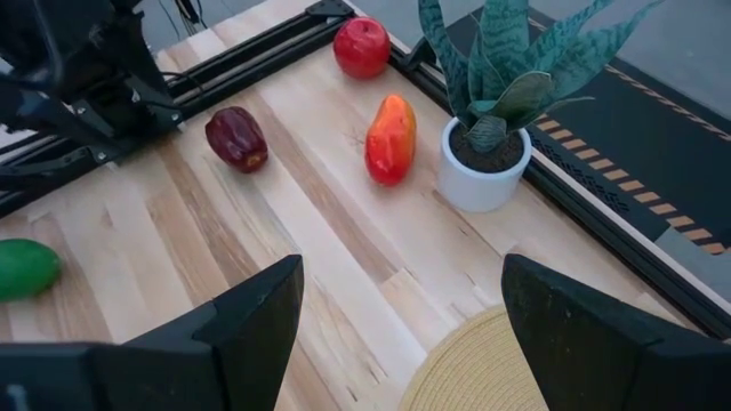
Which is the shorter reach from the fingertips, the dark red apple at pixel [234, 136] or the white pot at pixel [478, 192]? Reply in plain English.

Closer one's the white pot.

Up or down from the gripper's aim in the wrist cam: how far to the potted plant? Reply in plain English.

Should be 40 mm up.

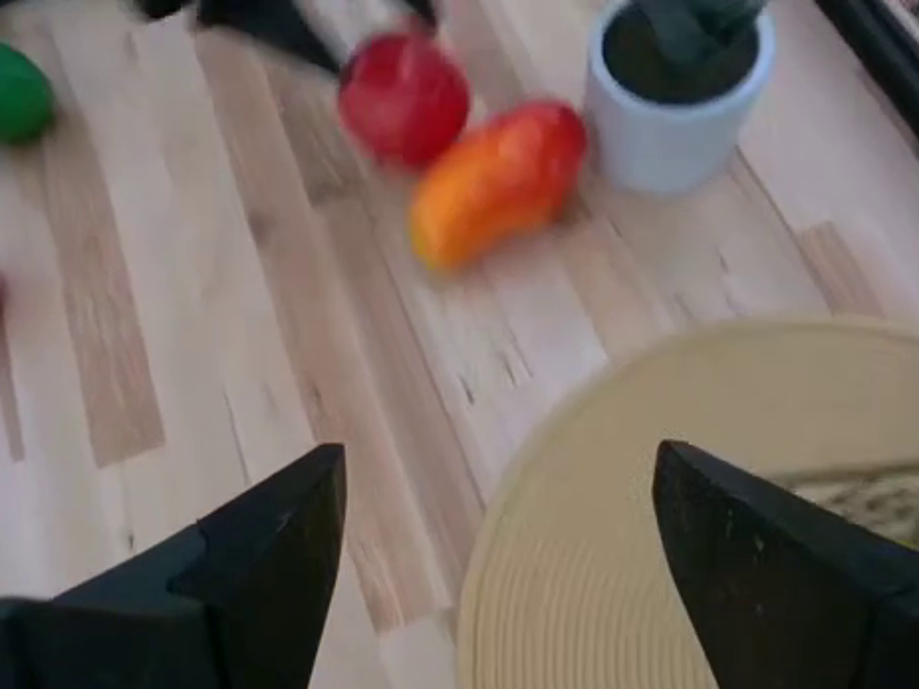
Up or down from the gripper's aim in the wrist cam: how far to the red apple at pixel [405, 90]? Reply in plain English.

Should be 70 mm up.

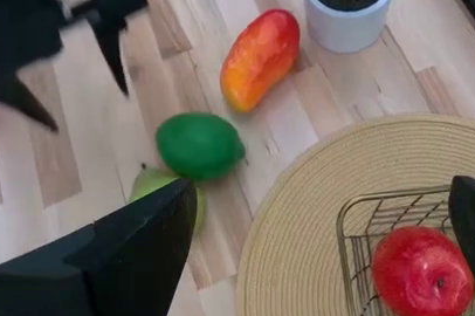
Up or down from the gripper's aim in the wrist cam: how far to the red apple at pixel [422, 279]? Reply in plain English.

Should be 160 mm down.

